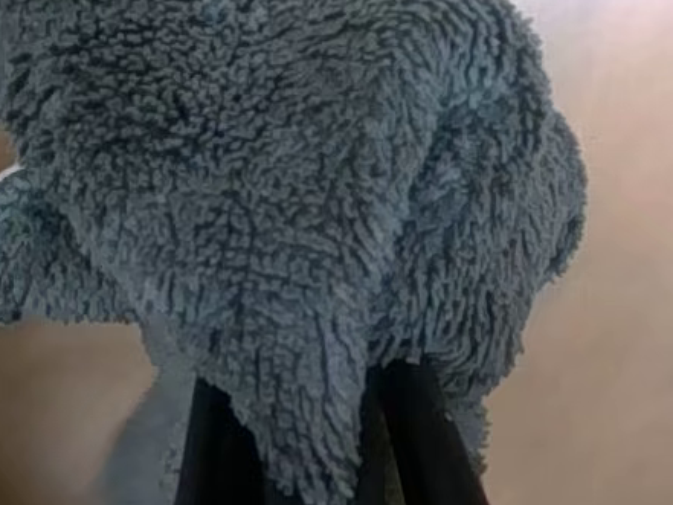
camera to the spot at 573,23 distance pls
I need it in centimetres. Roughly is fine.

45 centimetres.

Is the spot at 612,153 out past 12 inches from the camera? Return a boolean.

True

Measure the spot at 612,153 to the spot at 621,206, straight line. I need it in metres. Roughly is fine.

0.03 metres.

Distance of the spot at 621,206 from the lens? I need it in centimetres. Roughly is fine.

49 centimetres.

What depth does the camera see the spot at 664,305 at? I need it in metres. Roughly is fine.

0.51 metres.

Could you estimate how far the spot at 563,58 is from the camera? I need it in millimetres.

458 millimetres.

